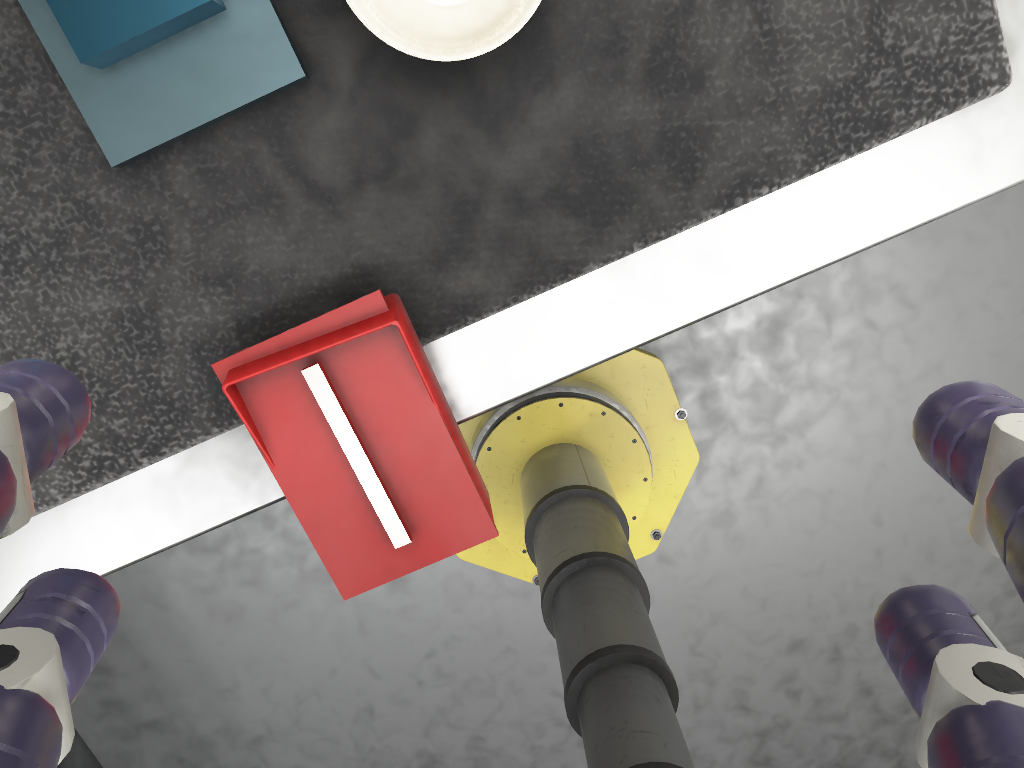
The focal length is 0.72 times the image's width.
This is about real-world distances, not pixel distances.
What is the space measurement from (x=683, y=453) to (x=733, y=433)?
13.1cm

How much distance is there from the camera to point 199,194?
22.67 inches

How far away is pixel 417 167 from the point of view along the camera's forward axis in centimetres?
57.7

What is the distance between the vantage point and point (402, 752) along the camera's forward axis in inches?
70.45

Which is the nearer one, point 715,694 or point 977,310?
point 977,310

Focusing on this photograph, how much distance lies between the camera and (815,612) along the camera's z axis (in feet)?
5.687

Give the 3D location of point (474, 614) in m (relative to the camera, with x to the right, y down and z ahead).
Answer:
(-0.085, 0.524, 1.699)

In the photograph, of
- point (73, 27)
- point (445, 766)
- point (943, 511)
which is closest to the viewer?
point (73, 27)

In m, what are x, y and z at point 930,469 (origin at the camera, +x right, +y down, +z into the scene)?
(0.924, 0.189, 1.650)

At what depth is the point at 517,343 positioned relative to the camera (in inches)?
25.16

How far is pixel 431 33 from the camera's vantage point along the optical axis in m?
0.537

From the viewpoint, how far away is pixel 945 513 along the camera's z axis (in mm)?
1680

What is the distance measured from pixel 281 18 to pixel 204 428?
32.6 centimetres

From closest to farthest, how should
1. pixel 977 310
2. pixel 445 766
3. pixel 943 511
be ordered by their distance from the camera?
pixel 977 310
pixel 943 511
pixel 445 766

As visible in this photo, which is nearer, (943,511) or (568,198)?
(568,198)

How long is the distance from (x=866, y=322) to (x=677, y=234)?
1113 millimetres

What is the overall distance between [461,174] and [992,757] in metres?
0.511

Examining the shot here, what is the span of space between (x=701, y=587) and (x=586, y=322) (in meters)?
1.242

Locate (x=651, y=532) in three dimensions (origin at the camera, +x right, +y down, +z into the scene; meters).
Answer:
(0.301, 0.320, 1.610)

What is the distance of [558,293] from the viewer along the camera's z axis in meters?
0.629

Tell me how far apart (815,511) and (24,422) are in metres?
1.719

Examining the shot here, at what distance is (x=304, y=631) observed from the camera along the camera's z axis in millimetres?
1694

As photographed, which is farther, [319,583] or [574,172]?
[319,583]
